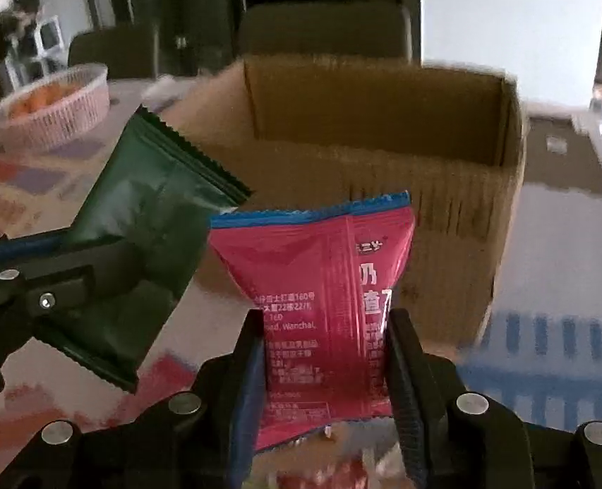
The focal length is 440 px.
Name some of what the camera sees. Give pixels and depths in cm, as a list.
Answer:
- pink packet (321,298): 10.8 cm
- cardboard box (377,171): 21.8 cm
- dark green packet (161,203): 14.2 cm

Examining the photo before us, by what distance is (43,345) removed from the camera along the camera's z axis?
1.105ft

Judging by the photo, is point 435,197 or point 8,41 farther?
point 8,41

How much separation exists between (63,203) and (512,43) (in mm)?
1324

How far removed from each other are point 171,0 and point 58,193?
62.30 inches

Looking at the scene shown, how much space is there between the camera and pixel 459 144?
13.31 inches

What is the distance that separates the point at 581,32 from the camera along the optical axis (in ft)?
3.399

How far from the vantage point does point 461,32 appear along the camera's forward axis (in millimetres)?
1214

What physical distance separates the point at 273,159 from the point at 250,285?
13.9cm

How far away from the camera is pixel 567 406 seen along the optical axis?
24.1cm

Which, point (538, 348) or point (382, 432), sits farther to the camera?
point (538, 348)

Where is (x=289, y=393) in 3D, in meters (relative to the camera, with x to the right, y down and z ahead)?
(-0.003, 0.039, 0.108)

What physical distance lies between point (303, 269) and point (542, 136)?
0.528 m

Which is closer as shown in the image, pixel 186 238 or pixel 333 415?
pixel 333 415

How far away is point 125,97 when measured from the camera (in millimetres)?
791

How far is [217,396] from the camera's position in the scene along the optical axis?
3.35 inches

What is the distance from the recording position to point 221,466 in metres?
0.069

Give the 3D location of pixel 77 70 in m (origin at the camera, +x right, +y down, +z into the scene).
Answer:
(-0.472, -0.349, 0.767)
